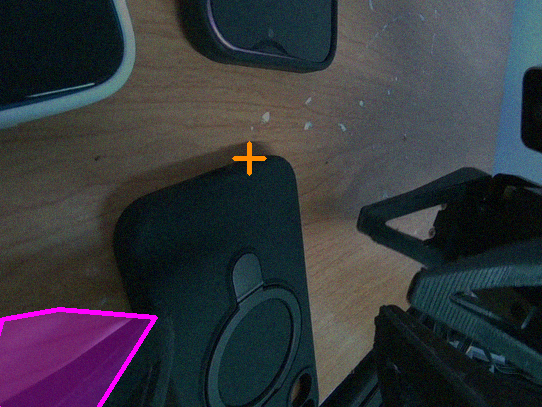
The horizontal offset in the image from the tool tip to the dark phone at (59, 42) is 1.8 inches to the left.
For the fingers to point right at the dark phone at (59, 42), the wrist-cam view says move up.
